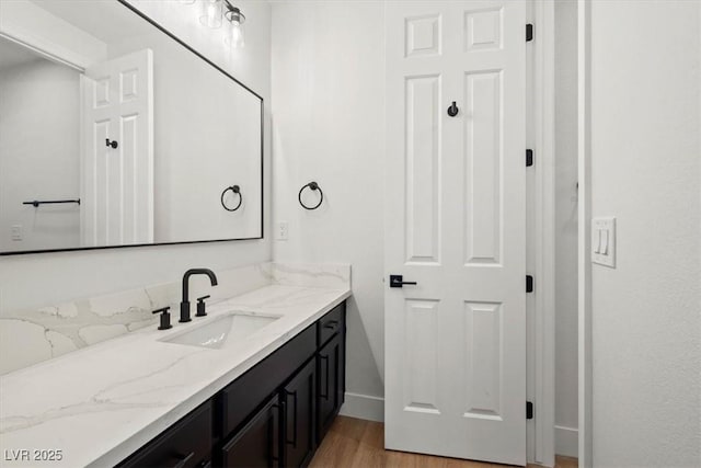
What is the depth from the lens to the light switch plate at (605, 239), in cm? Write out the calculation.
Opposite edges: (603, 217), (603, 266)
True span across the view ≈ 12.2 cm
Span in the image = 266 - 217 = 49 px
Focal length ≈ 340 px
Depth = focal length * true span / span in the image = 340 * 12.2 / 49 = 84.7 cm
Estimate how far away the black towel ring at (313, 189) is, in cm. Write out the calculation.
Opposite edges: (310, 181), (310, 210)
True span across the view ≈ 19.1 cm
Span in the image = 210 - 181 = 29 px
Depth = focal length * true span / span in the image = 340 * 19.1 / 29 = 223.9 cm
